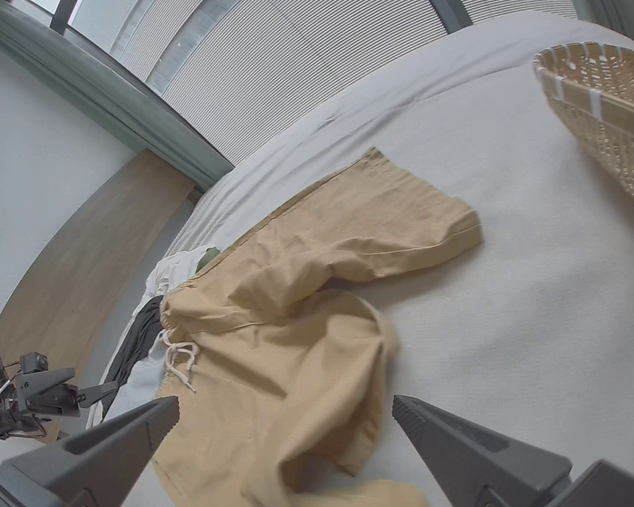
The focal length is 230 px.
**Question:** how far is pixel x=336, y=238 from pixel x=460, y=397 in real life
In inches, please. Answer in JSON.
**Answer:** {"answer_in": 7.5}

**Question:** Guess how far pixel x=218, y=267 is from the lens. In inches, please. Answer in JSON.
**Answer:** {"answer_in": 15.8}

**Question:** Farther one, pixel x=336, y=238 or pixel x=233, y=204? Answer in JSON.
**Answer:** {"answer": "pixel x=233, y=204"}

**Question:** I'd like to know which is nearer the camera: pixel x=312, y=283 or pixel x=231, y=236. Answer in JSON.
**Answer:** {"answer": "pixel x=312, y=283"}

